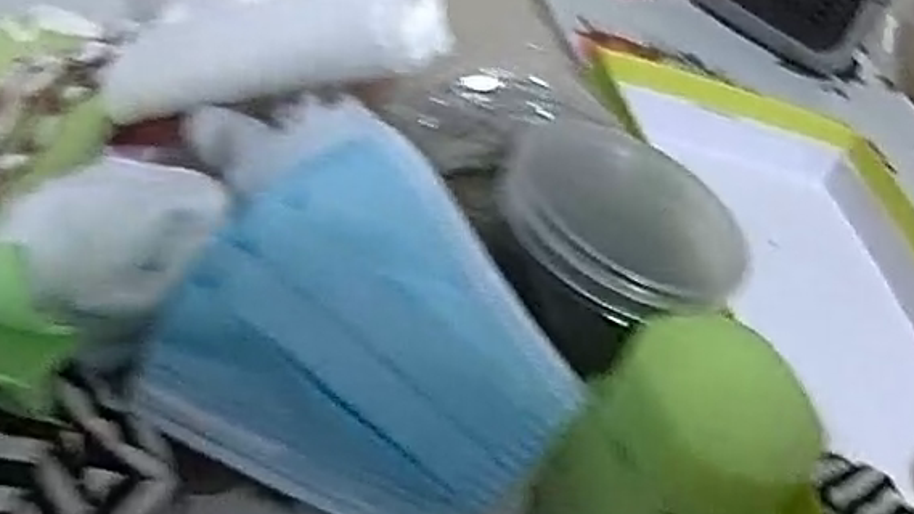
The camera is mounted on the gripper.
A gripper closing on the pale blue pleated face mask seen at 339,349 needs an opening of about 0.084 m.
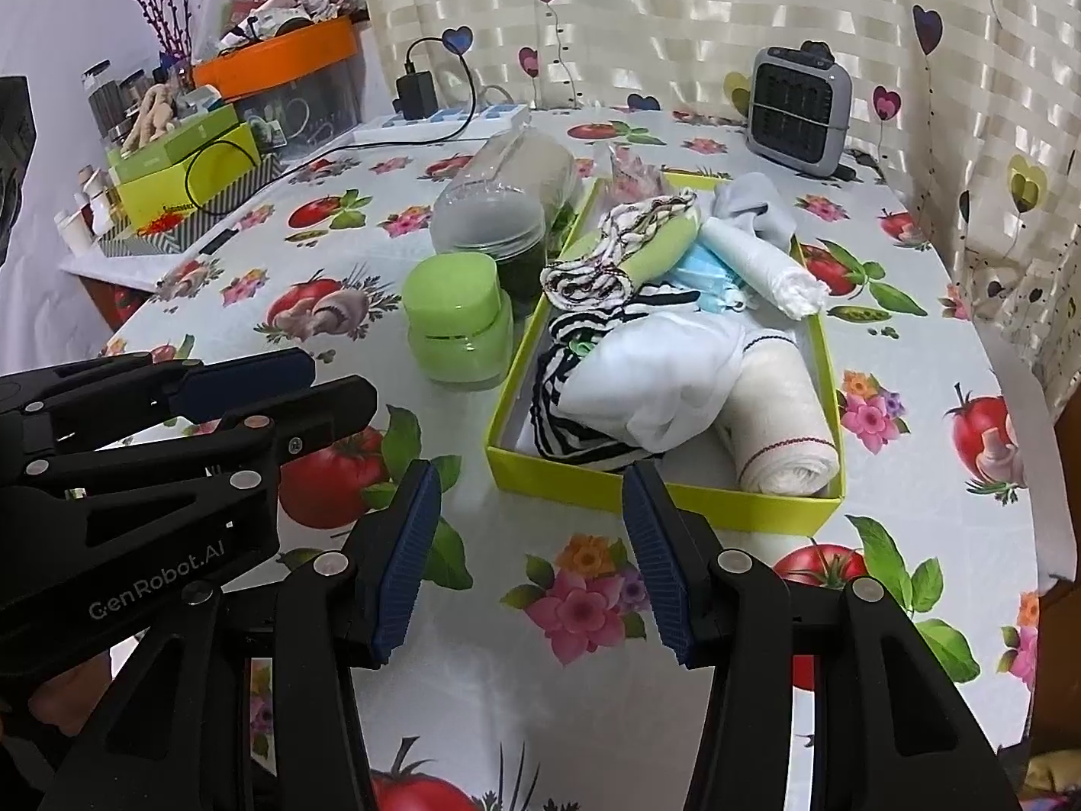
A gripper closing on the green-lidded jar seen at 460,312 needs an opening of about 0.053 m.
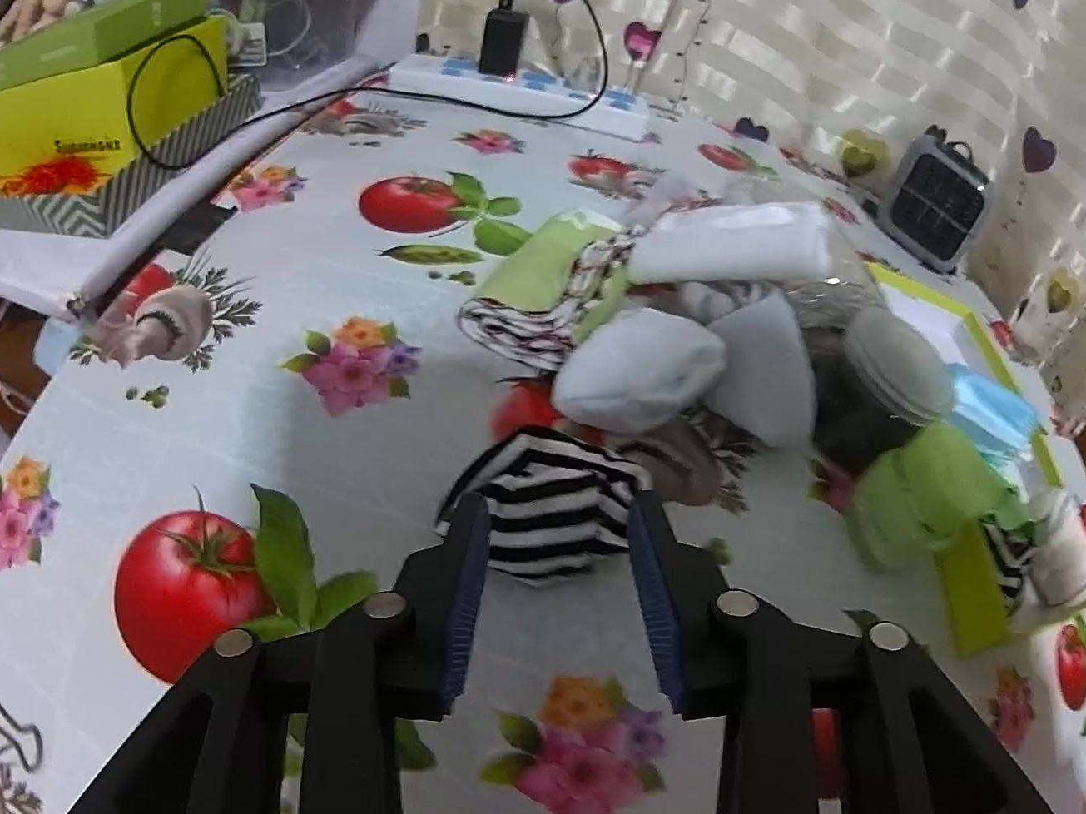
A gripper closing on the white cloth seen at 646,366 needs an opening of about 0.061 m.
